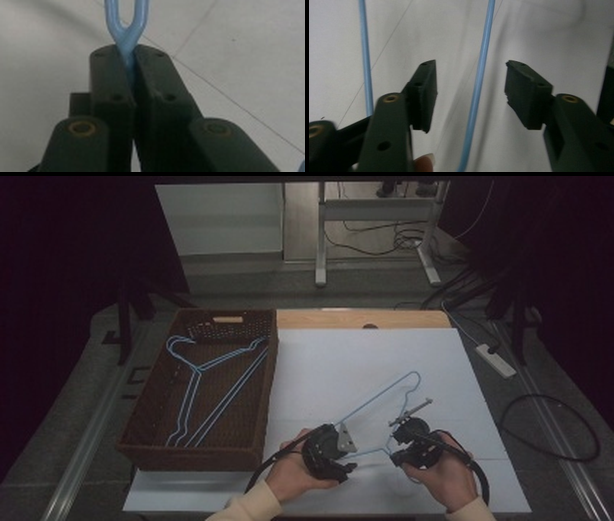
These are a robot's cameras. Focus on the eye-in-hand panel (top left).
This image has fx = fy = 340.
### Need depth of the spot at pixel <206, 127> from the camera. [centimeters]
7.5

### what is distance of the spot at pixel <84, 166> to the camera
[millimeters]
58

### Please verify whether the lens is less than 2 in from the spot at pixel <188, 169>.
no

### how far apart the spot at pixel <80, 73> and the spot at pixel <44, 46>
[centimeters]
2.0

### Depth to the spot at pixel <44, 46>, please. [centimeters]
14.7

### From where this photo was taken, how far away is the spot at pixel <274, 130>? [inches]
6.2

